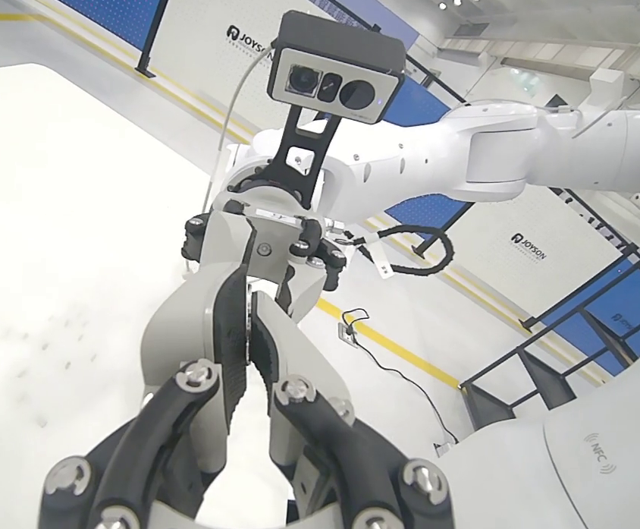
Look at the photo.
Q1. Are the camera and the spot at pixel column 95, row 106 separated by more than 31 centimetres?
A1. yes

Q2. The spot at pixel column 639, row 224 is how far from the camera?
A2. 395 centimetres

Q3. Determine whether the spot at pixel column 178, row 99 is located at a distance greater than 200 centimetres from the camera.
A3. yes

Q4. Compute the norm of the vector from the spot at pixel column 158, row 51 to the spot at pixel column 639, row 224.
A4. 470 centimetres

Q5. Figure out whether the spot at pixel column 155, row 177 or the spot at pixel column 158, row 51 is nearer the camera.
A5. the spot at pixel column 155, row 177

Q6. is the spot at pixel column 61, row 40 closer than 600 centimetres to the camera
A6. yes

Q7. i need the depth for the spot at pixel column 564, row 221
A7. 349 centimetres

Q8. Based on this photo, what's the distance between the spot at pixel column 95, row 106 and the spot at pixel column 564, row 221?
A8. 382 centimetres

